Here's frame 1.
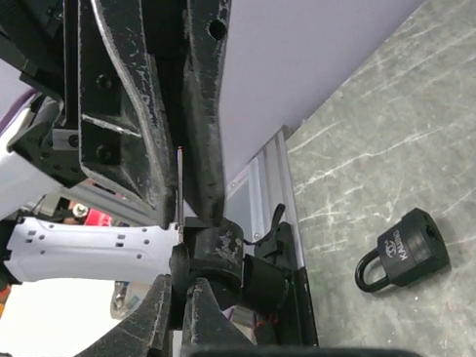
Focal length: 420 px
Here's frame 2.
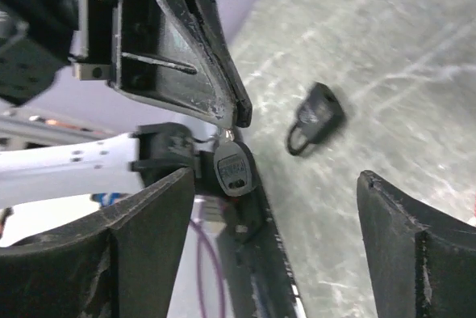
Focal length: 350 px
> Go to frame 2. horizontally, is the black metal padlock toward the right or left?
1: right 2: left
1
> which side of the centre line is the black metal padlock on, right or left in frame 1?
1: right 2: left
1
